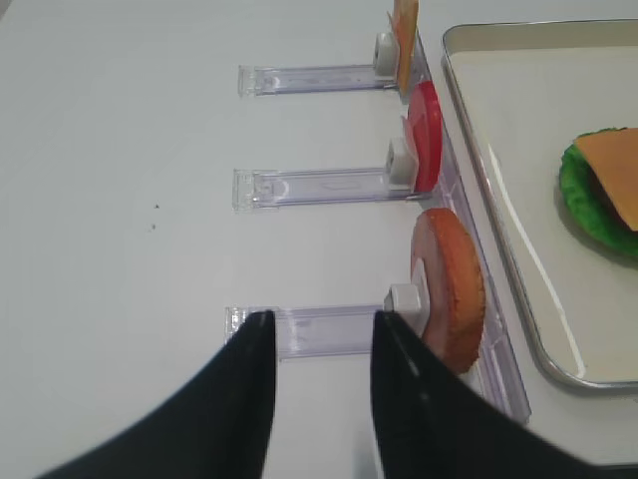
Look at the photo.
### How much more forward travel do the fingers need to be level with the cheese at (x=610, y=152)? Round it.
Roughly 25 cm.

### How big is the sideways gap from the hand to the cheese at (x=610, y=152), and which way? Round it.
22 cm right.

